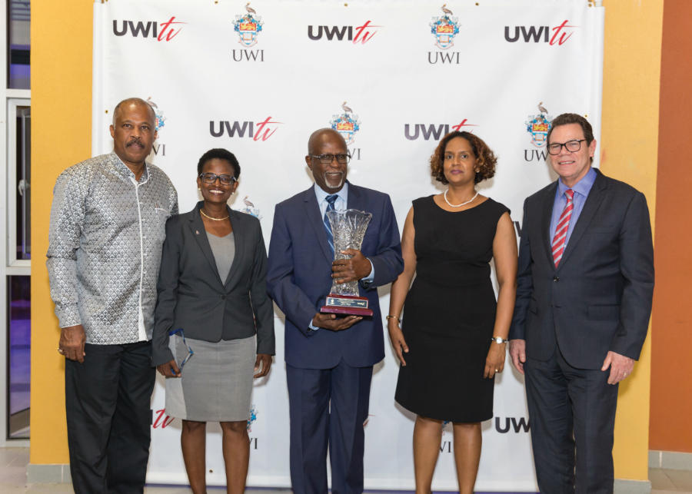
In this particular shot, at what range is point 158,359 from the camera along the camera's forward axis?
2395 mm

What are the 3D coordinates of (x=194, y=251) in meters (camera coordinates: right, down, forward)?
(-0.66, 0.02, 2.44)

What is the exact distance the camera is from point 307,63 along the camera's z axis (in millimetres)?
3186

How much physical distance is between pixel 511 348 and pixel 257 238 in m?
1.27

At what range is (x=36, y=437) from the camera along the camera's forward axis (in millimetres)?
3297

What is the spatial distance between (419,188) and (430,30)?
2.94ft

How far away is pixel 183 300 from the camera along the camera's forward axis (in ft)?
8.05

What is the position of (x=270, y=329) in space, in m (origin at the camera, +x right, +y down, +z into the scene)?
(-0.36, 0.39, 2.62)

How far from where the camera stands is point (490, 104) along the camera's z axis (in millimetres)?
3168

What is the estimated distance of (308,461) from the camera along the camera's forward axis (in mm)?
2533

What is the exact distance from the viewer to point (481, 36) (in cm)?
315

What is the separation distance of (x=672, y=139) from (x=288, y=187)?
2413 mm

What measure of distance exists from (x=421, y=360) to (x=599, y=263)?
0.88 metres

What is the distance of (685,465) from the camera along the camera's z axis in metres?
3.53

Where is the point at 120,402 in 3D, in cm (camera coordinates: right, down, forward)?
(-103, 71, 252)

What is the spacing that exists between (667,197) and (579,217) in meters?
1.66

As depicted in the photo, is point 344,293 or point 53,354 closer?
point 344,293

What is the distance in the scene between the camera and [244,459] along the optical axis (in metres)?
2.60

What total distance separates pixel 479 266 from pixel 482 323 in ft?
0.86

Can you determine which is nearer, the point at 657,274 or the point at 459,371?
the point at 459,371
